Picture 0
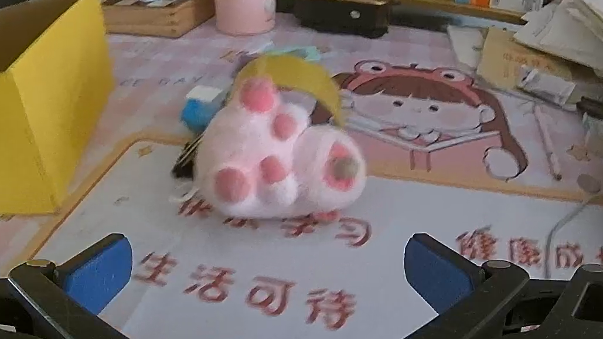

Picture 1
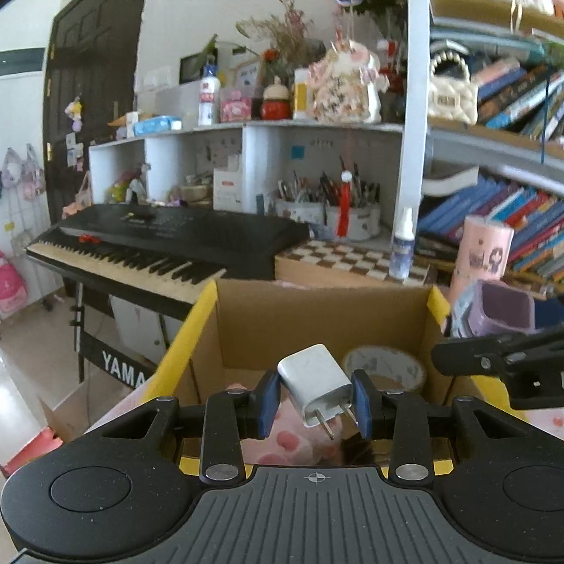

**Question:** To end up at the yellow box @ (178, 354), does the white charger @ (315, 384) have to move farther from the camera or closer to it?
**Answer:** farther

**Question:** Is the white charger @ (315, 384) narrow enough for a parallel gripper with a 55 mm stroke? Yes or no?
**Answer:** yes

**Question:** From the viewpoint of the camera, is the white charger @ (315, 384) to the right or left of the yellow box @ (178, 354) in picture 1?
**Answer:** right

